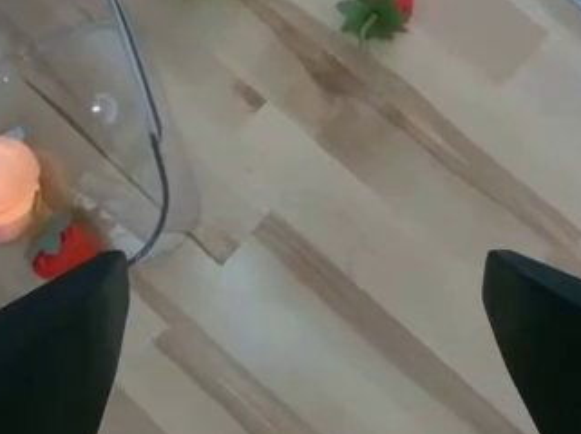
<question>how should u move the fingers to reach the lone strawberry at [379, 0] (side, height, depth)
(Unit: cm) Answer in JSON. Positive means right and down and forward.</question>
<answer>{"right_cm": 4.8, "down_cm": -3.3, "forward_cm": 22.7}</answer>
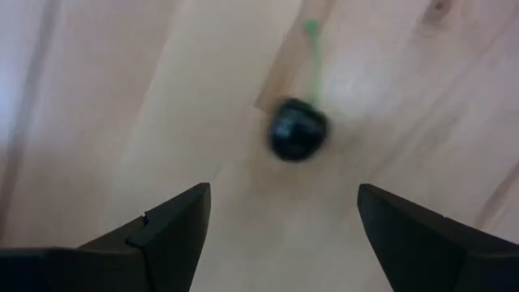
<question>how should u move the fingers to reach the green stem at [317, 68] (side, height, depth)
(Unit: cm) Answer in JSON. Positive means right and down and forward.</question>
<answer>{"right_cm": 1.3, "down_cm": -4.9, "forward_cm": 1.8}</answer>
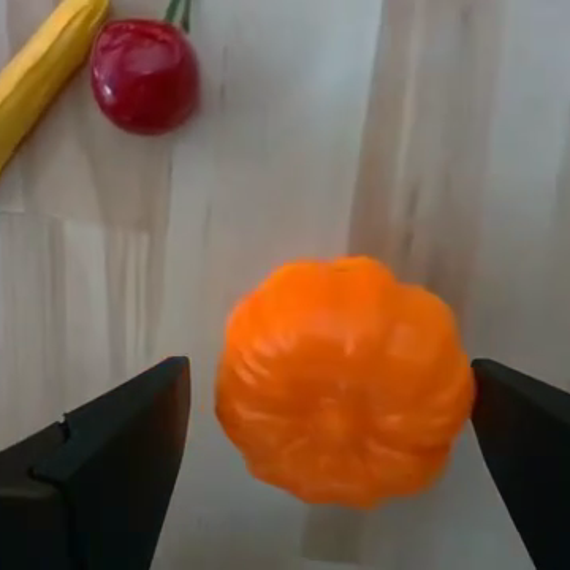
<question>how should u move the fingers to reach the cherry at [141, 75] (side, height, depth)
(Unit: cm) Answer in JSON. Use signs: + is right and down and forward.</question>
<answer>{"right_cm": -3.8, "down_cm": -6.1, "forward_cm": 1.0}</answer>
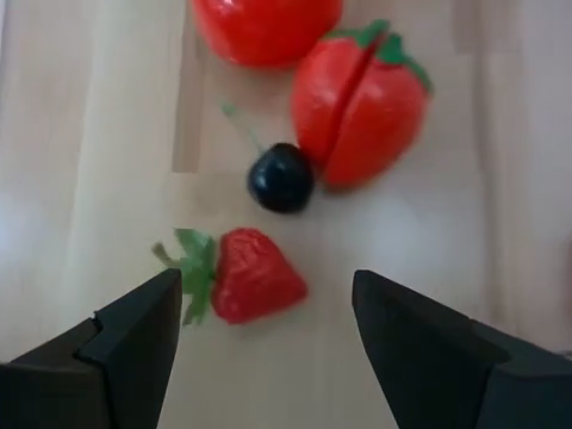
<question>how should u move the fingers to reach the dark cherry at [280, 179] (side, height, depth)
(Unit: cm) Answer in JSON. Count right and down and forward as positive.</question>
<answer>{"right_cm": 0.6, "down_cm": -2.3, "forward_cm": 3.0}</answer>
